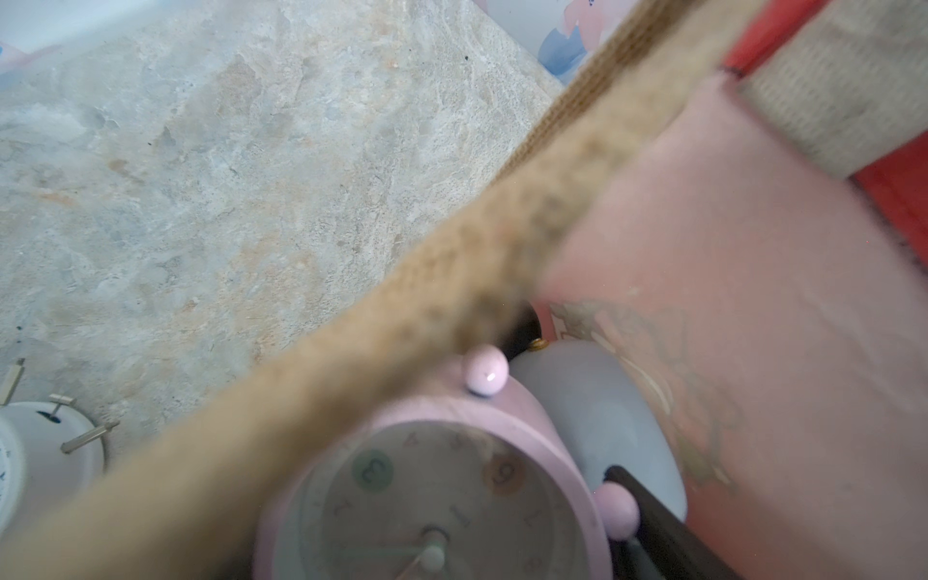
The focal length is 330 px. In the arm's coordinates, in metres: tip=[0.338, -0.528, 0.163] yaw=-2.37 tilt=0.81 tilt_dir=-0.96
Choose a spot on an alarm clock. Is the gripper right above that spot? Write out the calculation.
Alarm clock: pixel (401, 508)
Going straight down, the gripper lands at: (458, 478)
Gap right in the image ≈ -0.017 m
Gap up in the image ≈ -0.003 m
Image right, in the arm's axes = (cos(yaw), sin(yaw)) = (cos(-2.37), sin(-2.37)) = (-0.717, -0.697)
Image up, in the arm's axes = (-sin(yaw), cos(yaw)) = (0.697, -0.717)
Move = gap right × image right + gap up × image up = -0.017 × (-0.717, -0.697) + (-0.003) × (0.697, -0.717) = (0.010, 0.014) m
Goal = tip + move = (0.338, -0.528) + (0.010, 0.014) = (0.348, -0.514) m
Length of the move = √(0.010² + 0.014²) = 0.017 m
Lined up (within 0.02 m)? 0.017 < 0.02, so yes
